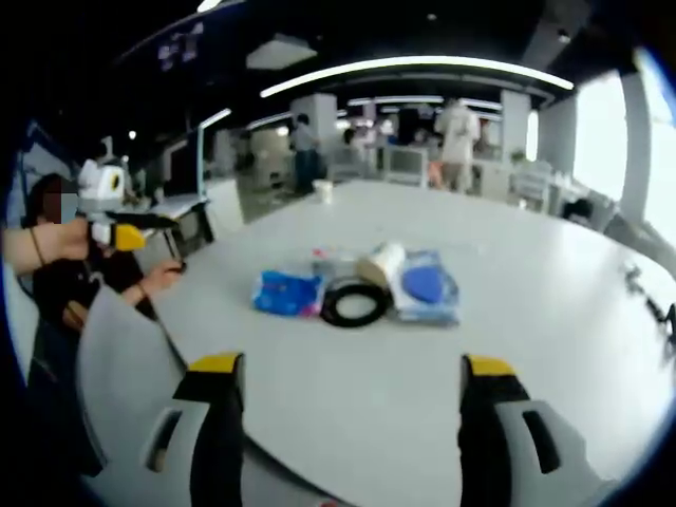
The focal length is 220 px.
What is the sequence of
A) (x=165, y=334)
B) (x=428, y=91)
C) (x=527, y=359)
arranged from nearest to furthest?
(x=527, y=359)
(x=165, y=334)
(x=428, y=91)

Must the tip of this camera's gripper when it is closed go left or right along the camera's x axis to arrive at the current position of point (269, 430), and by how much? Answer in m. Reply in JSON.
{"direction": "left", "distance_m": 0.103}

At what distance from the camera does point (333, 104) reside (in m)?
4.92

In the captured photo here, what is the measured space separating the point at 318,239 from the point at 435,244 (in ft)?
1.03

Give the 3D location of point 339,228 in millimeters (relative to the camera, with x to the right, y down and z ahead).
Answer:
(-27, -86, 667)

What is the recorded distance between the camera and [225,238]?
26.28 inches

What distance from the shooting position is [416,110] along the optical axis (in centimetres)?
274.2

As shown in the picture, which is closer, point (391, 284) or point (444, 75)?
point (391, 284)

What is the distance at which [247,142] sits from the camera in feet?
15.79

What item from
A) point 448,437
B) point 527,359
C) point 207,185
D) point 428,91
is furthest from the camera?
point 428,91

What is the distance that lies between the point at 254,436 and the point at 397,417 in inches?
6.71

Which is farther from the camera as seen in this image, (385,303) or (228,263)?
(228,263)

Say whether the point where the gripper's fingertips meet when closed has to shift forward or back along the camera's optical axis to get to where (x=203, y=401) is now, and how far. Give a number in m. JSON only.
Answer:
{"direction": "back", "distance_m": 0.070}

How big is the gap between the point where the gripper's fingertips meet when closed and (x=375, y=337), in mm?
203

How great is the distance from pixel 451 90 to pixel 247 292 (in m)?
5.93

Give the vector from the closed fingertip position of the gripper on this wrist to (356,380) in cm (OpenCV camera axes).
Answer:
(-0.1, 10.1, 12.8)

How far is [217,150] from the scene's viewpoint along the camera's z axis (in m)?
4.44

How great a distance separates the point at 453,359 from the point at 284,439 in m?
0.24

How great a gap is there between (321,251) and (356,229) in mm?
240

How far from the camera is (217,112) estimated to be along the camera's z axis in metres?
3.99

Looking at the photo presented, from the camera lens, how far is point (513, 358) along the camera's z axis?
244 millimetres

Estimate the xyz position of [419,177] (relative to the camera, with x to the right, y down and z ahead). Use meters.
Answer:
(0.759, -0.849, 2.207)

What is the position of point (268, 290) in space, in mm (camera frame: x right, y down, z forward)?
(-146, 61, 390)

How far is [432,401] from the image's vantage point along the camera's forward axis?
0.715 ft

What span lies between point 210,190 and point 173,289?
166.1 centimetres

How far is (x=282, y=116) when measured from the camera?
192.02 inches

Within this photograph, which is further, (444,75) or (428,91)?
(428,91)
